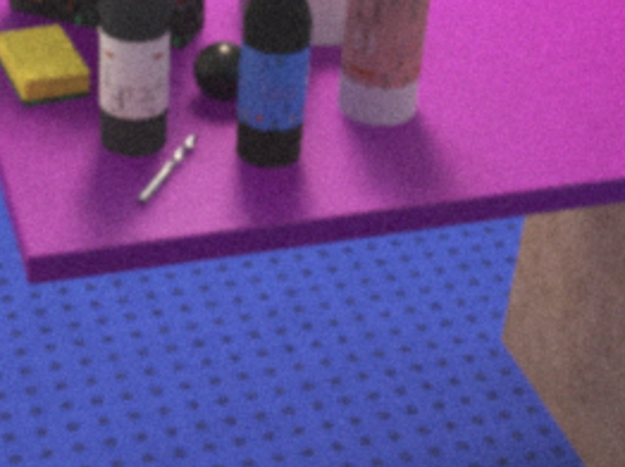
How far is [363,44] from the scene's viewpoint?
4.307 ft

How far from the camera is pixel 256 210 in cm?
122.7

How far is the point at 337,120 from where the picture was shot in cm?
135.8

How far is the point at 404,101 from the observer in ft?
4.429

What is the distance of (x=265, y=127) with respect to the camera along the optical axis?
4.123ft

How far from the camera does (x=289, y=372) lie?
84.75 inches

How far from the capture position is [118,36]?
121.2 cm

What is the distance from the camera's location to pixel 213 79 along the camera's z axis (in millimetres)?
1335

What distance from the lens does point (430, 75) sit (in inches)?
56.84
